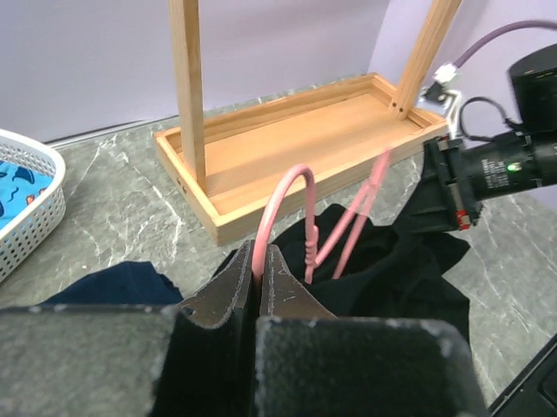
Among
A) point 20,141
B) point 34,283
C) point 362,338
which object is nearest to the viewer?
point 362,338

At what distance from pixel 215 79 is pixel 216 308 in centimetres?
72.5

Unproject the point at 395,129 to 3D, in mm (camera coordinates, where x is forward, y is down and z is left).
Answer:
(772, -186, -269)

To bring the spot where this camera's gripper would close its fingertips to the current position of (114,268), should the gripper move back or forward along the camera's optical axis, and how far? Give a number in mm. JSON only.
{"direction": "forward", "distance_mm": 219}

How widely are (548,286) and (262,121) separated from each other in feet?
1.916

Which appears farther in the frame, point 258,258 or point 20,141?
point 20,141

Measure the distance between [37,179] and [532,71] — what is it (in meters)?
0.604

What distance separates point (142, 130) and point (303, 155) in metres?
0.324

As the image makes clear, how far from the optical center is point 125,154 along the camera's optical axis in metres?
0.628

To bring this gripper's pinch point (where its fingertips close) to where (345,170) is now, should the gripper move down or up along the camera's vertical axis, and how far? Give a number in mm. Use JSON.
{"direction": "up", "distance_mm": 87}

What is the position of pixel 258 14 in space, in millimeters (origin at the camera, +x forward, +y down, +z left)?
(678, -394, 37)

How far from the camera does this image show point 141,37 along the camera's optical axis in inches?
23.49

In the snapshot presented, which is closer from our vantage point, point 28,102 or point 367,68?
point 28,102

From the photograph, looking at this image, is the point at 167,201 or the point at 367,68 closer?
the point at 167,201

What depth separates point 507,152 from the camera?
0.319 meters

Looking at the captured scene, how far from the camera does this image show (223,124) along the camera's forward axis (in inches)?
25.83

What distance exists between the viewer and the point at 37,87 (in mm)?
563

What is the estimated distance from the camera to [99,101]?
637mm

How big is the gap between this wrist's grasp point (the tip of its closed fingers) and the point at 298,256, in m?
0.320

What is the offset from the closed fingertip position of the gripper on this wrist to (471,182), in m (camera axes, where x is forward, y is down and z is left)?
(0.187, -0.045, -0.199)

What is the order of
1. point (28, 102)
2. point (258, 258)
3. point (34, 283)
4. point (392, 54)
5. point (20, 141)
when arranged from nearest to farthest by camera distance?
point (258, 258)
point (34, 283)
point (20, 141)
point (28, 102)
point (392, 54)

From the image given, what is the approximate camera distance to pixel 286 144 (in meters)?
0.689

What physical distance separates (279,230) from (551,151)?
1.177ft

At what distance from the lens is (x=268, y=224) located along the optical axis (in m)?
0.117

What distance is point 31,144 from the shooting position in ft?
1.615

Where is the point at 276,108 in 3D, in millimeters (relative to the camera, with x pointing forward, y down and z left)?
(713, -215, 2)

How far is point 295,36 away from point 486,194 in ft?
1.930
